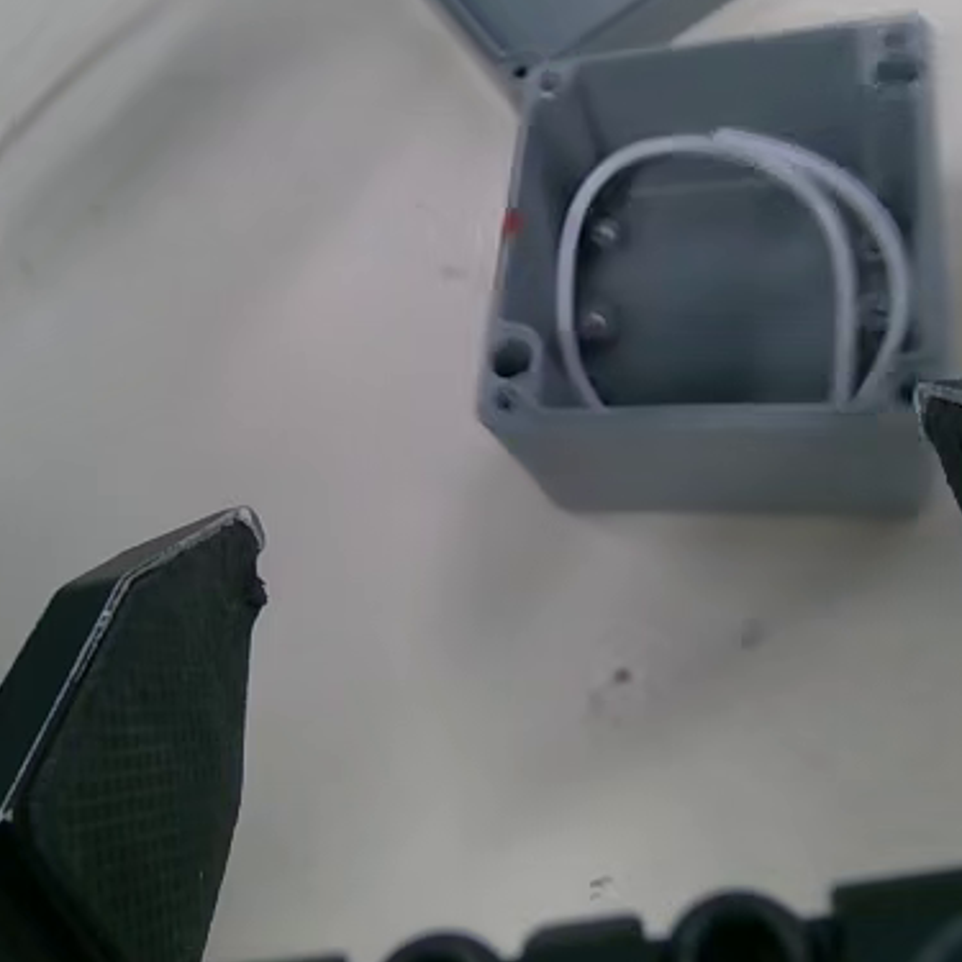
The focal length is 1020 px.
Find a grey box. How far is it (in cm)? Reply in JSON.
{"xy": [704, 273], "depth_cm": 19.3}
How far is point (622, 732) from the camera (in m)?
0.170
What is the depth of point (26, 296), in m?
0.281
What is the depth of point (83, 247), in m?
0.281
